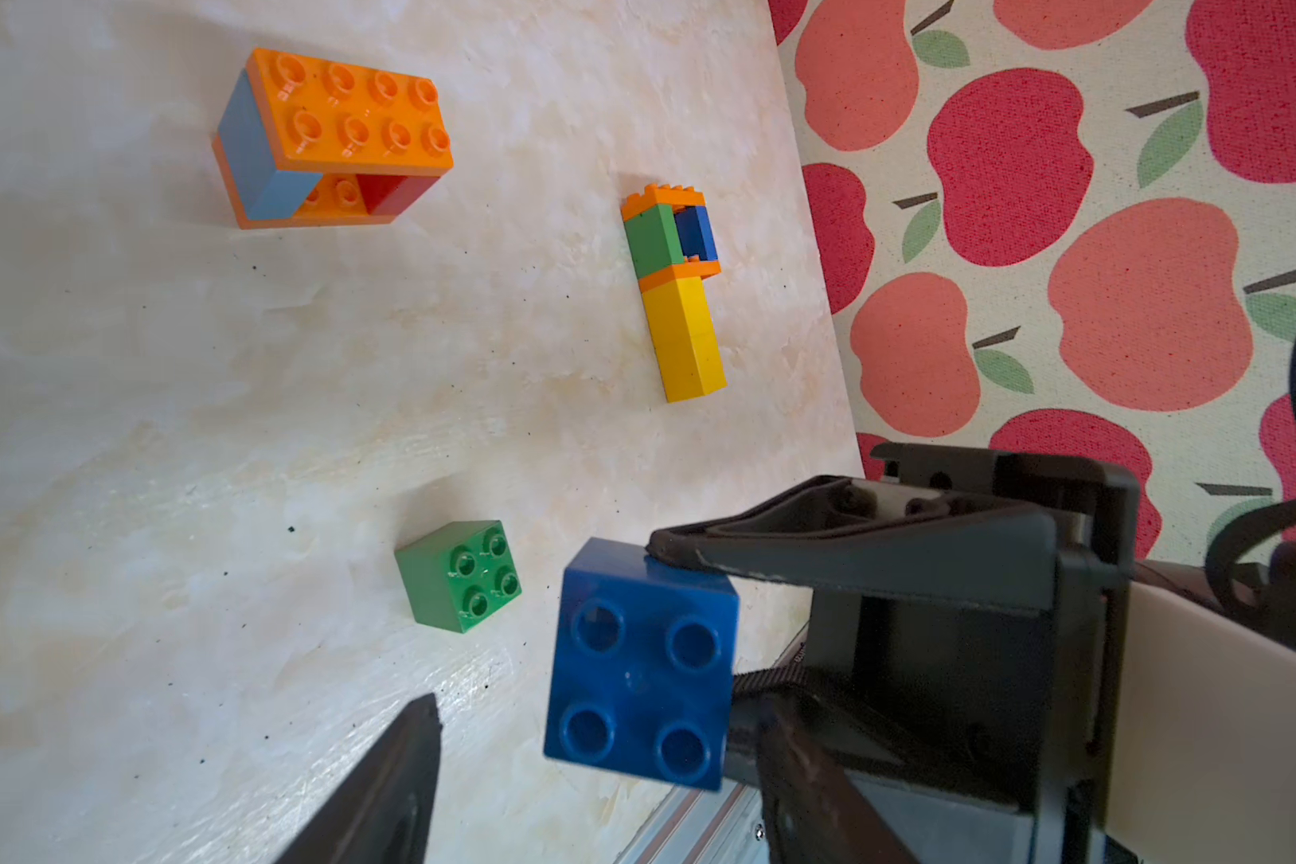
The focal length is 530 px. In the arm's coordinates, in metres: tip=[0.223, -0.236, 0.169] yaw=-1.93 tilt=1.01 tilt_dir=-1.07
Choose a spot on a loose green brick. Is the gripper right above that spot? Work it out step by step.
Loose green brick: at (461, 575)
Spot straight below the gripper: (598, 718)
Gap right in the picture ≈ 0.042 m (measured parallel to the ground, though from here the point appears left of the landing spot)
Gap up in the picture ≈ 0.018 m
Picture right, in the arm's axes = (cos(yaw), sin(yaw)) = (cos(-1.93), sin(-1.93)) = (-0.352, -0.936)
Picture up, in the arm's axes = (-sin(yaw), cos(yaw)) = (0.936, -0.352)
Move = gap right · picture right + gap up · picture up = 0.042 · (-0.352, -0.936) + 0.018 · (0.936, -0.352) = (0.002, -0.046) m
Goal = tip + move = (0.223, -0.236) + (0.002, -0.046) = (0.225, -0.282) m
Distance to move = √(0.002² + (-0.046)²) = 0.046 m
Lined up (within 0.02 m)? 0.046 ≥ 0.02, so no
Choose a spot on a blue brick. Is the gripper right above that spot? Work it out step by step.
Blue brick: at (642, 667)
Spot straight below the gripper: (598, 718)
Gap right in the picture ≈ 0.001 m
Gap up in the picture ≈ 0.009 m
Picture right, in the arm's axes = (cos(yaw), sin(yaw)) = (cos(-1.93), sin(-1.93)) = (-0.352, -0.936)
Picture up, in the arm's axes = (-sin(yaw), cos(yaw)) = (0.936, -0.352)
Move = gap right · picture right + gap up · picture up = 0.001 · (-0.352, -0.936) + 0.009 · (0.936, -0.352) = (0.008, -0.004) m
Goal = tip + move = (0.223, -0.236) + (0.008, -0.004) = (0.231, -0.240) m
Distance to move = √(0.008² + (-0.004)²) = 0.009 m
Lined up (within 0.02 m)? 0.009 < 0.02, so yes
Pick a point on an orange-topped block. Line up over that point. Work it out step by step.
Orange-topped block: at (331, 134)
Spot straight below the gripper: (598, 718)
Gap right in the picture ≈ -0.026 m
Gap up in the picture ≈ 0.154 m
Picture right, in the arm's axes = (cos(yaw), sin(yaw)) = (cos(-1.93), sin(-1.93)) = (-0.352, -0.936)
Picture up, in the arm's axes = (-sin(yaw), cos(yaw)) = (0.936, -0.352)
Move = gap right · picture right + gap up · picture up = -0.026 · (-0.352, -0.936) + 0.154 · (0.936, -0.352) = (0.153, -0.030) m
Goal = tip + move = (0.223, -0.236) + (0.153, -0.030) = (0.376, -0.266) m
Distance to move = √(0.153² + (-0.030)²) = 0.156 m
Already lined up (within 0.02 m)? 0.156 ≥ 0.02, so no
